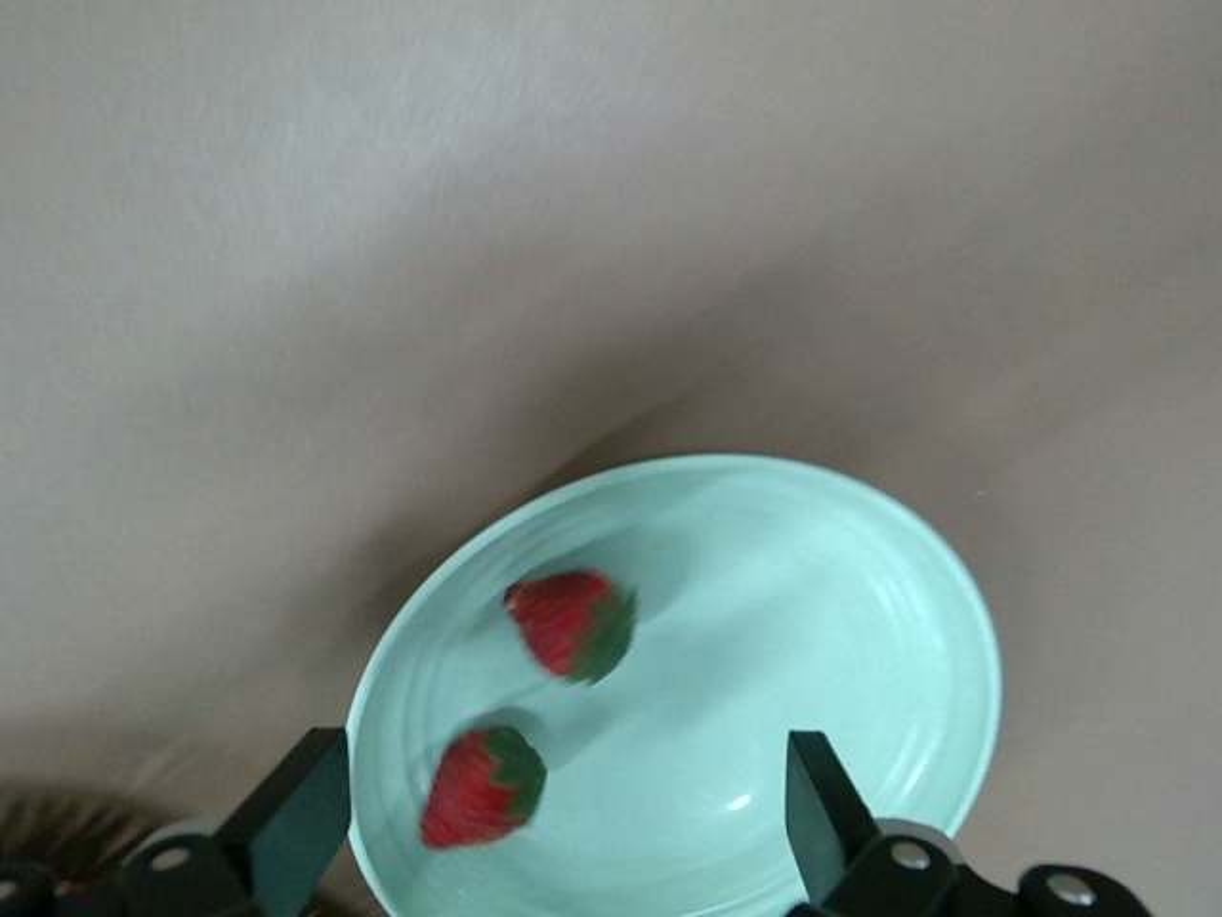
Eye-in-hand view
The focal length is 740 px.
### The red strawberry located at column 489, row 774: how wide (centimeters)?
3.3 centimetres

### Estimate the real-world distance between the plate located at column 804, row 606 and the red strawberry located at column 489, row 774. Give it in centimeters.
10.7 centimetres

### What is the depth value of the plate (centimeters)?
22.7 centimetres

